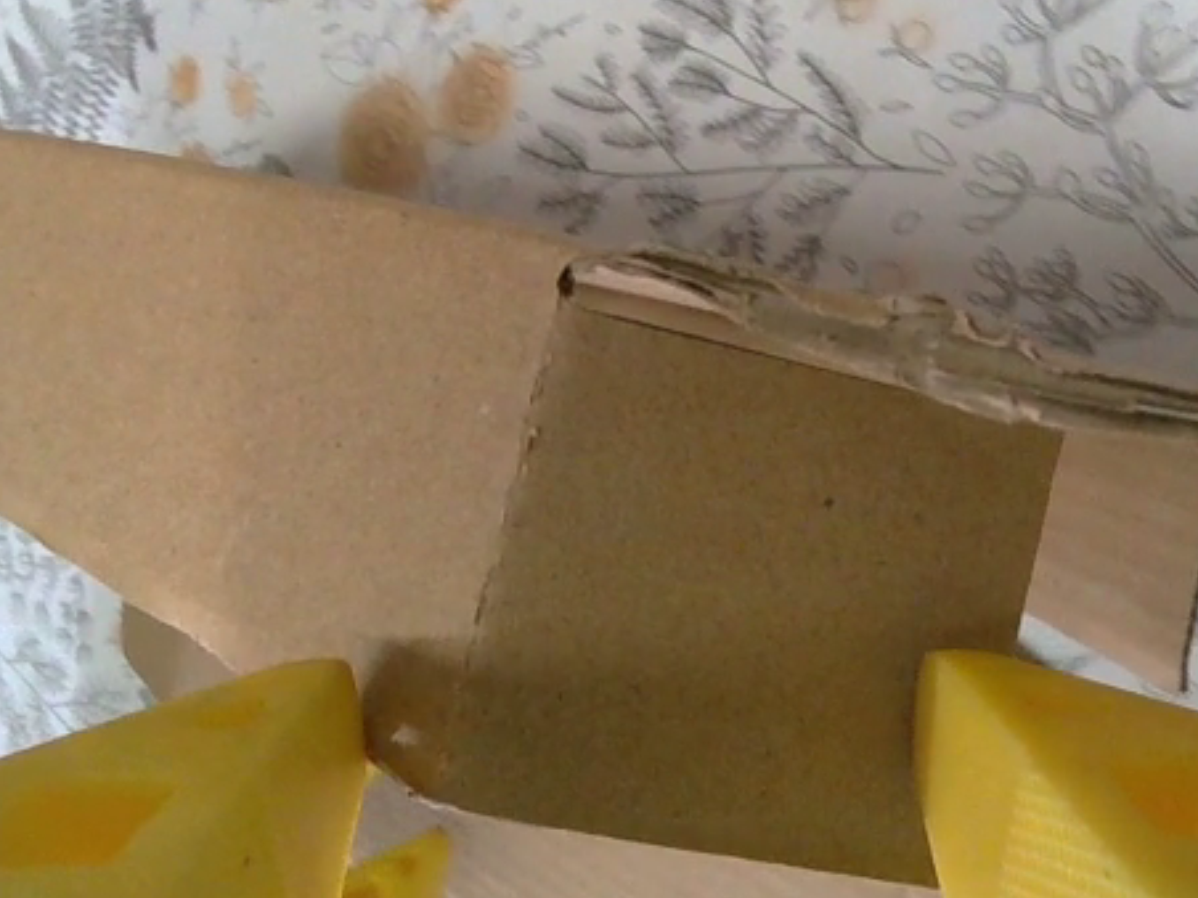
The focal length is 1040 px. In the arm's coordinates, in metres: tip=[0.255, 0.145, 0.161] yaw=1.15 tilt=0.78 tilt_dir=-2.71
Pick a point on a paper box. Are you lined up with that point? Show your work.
Paper box: at (637, 523)
Going straight down, the gripper lands at: (638, 703)
Error right in the picture ≈ -0.001 m
Error up in the picture ≈ 0.016 m
Picture right, in the arm's axes = (cos(yaw), sin(yaw)) = (cos(1.15), sin(1.15)) = (0.408, 0.913)
Picture up, in the arm's axes = (-sin(yaw), cos(yaw)) = (-0.913, 0.408)
Move = error right * picture right + error up * picture up = -0.001 * (0.408, 0.913) + 0.016 * (-0.913, 0.408) = (-0.015, 0.006) m
Target = tip + move = (0.255, 0.145) + (-0.015, 0.006) = (0.240, 0.151) m
Distance to move = sqrt((-0.015)^2 + 0.006^2) = 0.016 m
Lined up (within 0.02 m)? 0.016 < 0.02, so yes
